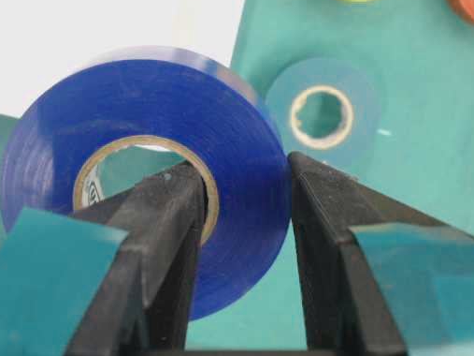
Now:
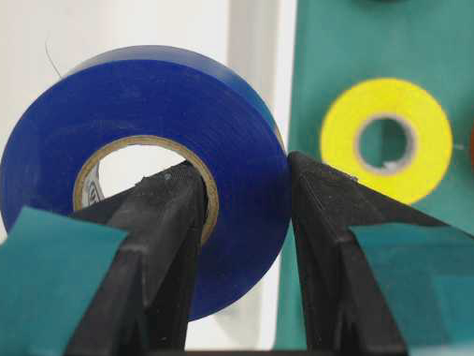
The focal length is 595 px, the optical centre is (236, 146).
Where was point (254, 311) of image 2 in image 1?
hidden
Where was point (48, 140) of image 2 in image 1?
moved
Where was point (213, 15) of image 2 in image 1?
out of view
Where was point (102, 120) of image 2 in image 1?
moved
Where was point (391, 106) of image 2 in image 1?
out of view
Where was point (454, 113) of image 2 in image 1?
out of view
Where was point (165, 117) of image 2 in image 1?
moved
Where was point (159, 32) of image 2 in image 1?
out of view
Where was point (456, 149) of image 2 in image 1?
out of view
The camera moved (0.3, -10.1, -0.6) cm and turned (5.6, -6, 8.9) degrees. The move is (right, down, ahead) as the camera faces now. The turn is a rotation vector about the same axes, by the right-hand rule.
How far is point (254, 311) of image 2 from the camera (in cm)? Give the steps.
Same point in image 1: hidden, so can't triangulate
Estimated depth ≈ 37.4 cm
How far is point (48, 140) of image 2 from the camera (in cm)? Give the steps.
Same point in image 1: it moved, so can't triangulate
Estimated depth ≈ 14.5 cm
